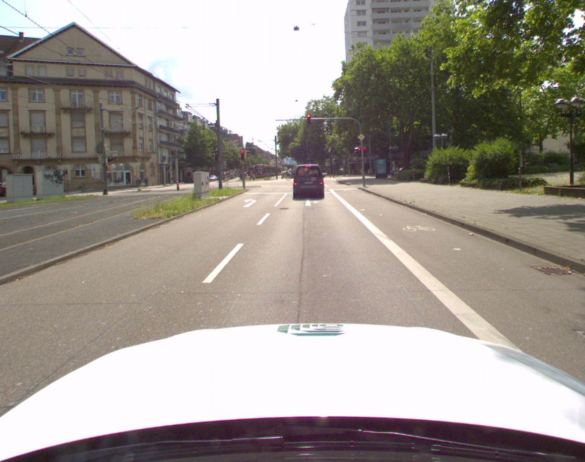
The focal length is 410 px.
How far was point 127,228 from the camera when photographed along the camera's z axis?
429 inches

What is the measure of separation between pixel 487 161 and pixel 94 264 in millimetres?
19097

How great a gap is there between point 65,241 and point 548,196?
1505 cm

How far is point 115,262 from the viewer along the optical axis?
7.19 meters

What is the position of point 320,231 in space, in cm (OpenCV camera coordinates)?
(71, -3, 1028)

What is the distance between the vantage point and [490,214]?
36.8 ft

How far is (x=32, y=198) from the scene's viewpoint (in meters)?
27.0

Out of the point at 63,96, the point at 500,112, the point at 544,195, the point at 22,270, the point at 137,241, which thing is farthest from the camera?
the point at 63,96

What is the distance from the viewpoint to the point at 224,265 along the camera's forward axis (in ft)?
22.4

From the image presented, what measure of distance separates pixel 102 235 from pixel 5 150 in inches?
2315

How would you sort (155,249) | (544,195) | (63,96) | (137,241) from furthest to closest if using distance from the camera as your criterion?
(63,96)
(544,195)
(137,241)
(155,249)

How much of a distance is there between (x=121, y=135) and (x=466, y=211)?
194 feet

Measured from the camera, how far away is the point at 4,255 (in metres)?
7.83

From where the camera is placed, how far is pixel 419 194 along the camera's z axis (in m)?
19.9

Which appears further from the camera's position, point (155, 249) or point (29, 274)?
point (155, 249)

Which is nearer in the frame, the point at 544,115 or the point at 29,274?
the point at 29,274

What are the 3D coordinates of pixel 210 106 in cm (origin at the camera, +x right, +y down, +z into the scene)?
(-689, -1040, 3332)

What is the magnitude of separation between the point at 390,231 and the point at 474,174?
1434 cm

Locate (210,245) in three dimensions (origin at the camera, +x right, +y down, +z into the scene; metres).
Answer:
(-1.70, 0.26, 8.68)

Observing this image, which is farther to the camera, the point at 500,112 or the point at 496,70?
the point at 500,112

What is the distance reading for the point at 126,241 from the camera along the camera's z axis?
9382mm

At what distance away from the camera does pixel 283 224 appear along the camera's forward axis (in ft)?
38.4

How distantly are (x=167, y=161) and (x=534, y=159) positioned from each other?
60.1m
